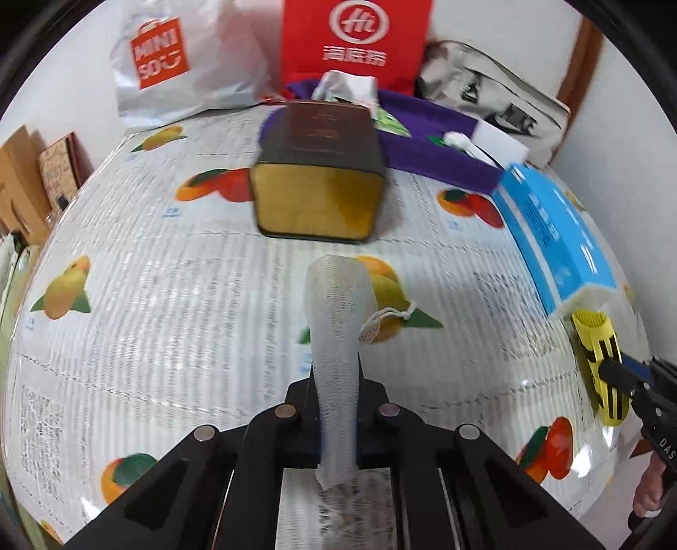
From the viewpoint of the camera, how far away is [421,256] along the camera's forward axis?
0.185 metres

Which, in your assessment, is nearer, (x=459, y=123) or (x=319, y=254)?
(x=319, y=254)

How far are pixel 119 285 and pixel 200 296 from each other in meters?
0.074

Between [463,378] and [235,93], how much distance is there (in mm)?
425

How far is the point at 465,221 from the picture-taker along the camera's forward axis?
21.7 centimetres

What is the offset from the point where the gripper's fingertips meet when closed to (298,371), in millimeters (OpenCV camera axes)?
(-18, 6, 0)

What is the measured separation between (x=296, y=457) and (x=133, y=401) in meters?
0.114

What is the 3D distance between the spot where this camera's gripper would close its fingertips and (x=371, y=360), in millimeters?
22

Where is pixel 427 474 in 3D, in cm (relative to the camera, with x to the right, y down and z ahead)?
(2.3, 4.5, 5.0)

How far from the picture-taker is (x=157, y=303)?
140mm

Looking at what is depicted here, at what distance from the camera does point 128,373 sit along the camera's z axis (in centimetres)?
11.3

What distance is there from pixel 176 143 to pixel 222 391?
305 mm

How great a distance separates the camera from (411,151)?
8.89 inches

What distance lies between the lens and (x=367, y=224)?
0.167m

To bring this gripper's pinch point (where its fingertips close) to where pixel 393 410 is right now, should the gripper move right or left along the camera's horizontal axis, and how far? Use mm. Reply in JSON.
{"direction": "right", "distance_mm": 19}

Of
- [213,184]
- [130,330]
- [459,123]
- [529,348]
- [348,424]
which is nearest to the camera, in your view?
[348,424]

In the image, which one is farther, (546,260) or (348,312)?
(546,260)

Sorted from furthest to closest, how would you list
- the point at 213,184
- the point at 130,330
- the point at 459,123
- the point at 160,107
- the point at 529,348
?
1. the point at 459,123
2. the point at 160,107
3. the point at 213,184
4. the point at 529,348
5. the point at 130,330

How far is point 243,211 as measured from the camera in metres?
0.188

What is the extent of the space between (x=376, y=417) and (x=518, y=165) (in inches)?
11.15

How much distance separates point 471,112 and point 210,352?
0.511 m

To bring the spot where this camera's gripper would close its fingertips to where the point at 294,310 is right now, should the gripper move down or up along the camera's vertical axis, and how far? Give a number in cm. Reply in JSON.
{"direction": "up", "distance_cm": 2.5}

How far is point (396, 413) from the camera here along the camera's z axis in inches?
2.99

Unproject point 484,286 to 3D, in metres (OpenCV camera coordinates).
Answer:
(0.117, -0.006, 0.178)

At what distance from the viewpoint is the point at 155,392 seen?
0.367ft

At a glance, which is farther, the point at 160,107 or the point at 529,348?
the point at 160,107

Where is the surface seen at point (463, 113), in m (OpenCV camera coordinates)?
(0.228, -0.319, 0.336)
